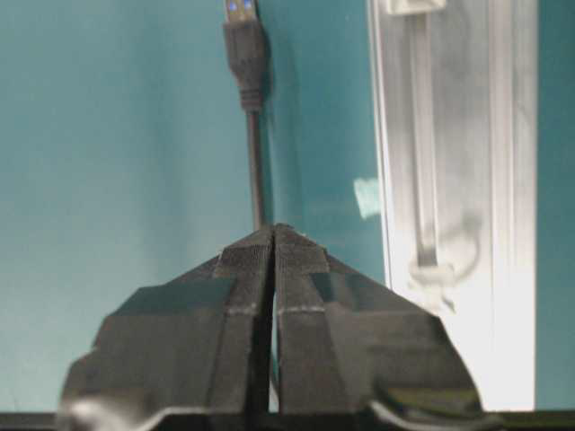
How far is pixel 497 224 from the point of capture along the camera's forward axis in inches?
9.35

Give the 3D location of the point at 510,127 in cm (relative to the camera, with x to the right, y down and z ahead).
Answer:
(8.8, -3.7, 22.6)

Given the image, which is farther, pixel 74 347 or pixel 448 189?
pixel 74 347

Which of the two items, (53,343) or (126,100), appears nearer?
(126,100)

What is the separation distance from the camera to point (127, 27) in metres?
0.240

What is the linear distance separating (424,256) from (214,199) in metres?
0.095

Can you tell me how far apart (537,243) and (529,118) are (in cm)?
6.7

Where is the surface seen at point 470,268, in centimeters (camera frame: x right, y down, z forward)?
(7.8, 1.9, 24.4)

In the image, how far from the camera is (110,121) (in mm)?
252

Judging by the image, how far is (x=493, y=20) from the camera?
0.215 metres

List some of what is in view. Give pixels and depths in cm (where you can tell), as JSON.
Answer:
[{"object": "plug", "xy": [244, 46], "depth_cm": 23.2}, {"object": "cord", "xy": [255, 162]}]

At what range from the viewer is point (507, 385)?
262mm

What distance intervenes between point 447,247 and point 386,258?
2.7cm

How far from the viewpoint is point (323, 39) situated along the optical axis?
240 millimetres

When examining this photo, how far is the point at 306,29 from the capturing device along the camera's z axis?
239mm

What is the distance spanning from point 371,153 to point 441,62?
51 mm

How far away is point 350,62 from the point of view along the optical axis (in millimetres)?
243
